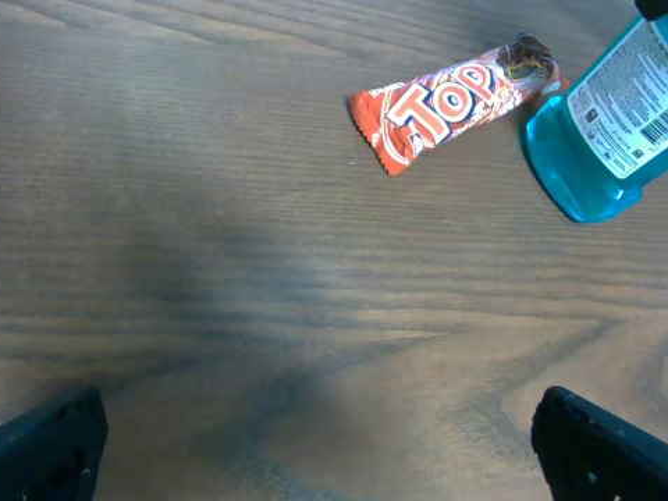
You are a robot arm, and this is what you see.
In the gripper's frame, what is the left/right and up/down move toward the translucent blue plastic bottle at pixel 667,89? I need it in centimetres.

right: 16.3, up: 4.8

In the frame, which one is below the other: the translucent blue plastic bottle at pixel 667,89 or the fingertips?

the fingertips

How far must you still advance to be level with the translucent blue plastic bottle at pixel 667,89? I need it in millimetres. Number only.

148

